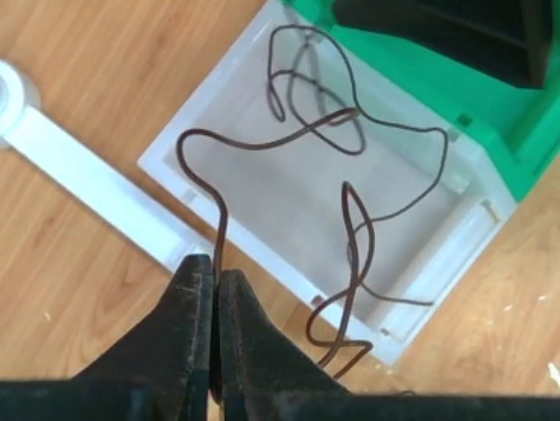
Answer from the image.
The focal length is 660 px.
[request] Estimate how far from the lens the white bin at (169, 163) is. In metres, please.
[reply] Depth: 0.358 metres.
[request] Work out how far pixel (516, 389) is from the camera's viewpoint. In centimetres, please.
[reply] Its depth is about 41.0 centimetres.
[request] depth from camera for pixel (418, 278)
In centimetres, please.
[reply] Around 37.8 centimetres.
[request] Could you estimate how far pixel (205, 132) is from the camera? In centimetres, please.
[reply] Somewhere near 38.2 centimetres.
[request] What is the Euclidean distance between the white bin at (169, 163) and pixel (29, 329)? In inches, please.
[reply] About 6.4 inches, straight-line.
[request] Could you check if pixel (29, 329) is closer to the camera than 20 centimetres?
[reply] nope
